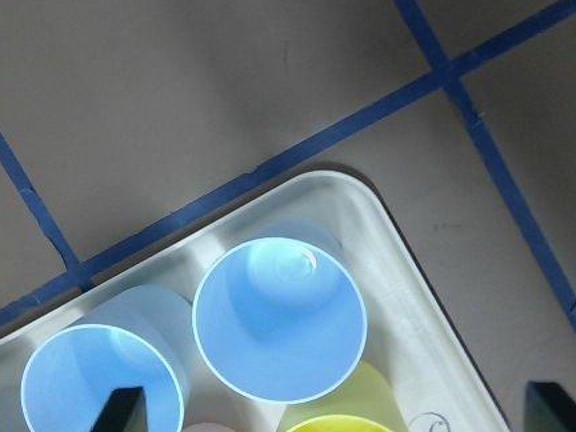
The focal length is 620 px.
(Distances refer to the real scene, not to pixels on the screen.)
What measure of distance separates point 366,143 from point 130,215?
140 millimetres

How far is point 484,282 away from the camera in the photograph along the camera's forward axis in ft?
1.141

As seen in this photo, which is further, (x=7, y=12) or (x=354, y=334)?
(x=7, y=12)

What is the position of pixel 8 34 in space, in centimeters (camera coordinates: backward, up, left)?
(-33.8, 10.1, 15.6)

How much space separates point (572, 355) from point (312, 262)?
6.11 inches

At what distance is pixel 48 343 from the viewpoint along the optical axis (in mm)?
296

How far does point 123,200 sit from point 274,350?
0.122 metres

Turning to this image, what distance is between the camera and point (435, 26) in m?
0.320

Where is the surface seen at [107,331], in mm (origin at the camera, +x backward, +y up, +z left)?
(-358, -66, 103)

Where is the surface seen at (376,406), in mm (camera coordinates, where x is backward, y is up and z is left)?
(-298, -89, -42)

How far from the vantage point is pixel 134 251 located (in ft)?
1.180

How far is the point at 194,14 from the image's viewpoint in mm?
328

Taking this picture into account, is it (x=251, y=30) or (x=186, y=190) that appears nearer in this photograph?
(x=251, y=30)

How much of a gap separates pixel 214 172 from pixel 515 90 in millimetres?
169

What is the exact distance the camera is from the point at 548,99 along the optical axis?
0.324m

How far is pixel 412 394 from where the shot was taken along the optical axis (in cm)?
36.1

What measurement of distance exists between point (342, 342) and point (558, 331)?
0.449 feet

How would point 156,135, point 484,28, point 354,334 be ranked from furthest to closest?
1. point 156,135
2. point 484,28
3. point 354,334

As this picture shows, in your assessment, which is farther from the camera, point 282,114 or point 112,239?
point 112,239

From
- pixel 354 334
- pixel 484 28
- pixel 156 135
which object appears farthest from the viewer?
pixel 156 135

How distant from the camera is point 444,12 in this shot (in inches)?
12.54

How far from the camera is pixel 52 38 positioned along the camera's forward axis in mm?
337

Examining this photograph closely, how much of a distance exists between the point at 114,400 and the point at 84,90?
24.2 cm
